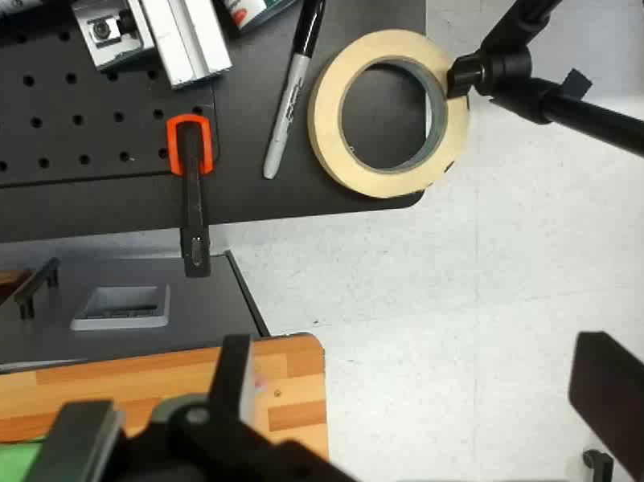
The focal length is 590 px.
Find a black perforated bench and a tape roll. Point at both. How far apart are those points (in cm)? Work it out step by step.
Black perforated bench: at (47, 201), depth ≈ 54.1 cm
Tape roll: at (330, 121), depth ≈ 54.8 cm
Difference across the image ≈ 27.1 cm
Depth difference = 54.8 − 54.1 = 0.7 cm
Total distance = √(difference across the image² + depth difference²) = √(27.1² + 0.7²) = 27.1 cm
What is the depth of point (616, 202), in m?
1.283
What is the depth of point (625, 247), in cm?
130.9
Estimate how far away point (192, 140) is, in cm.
52.8
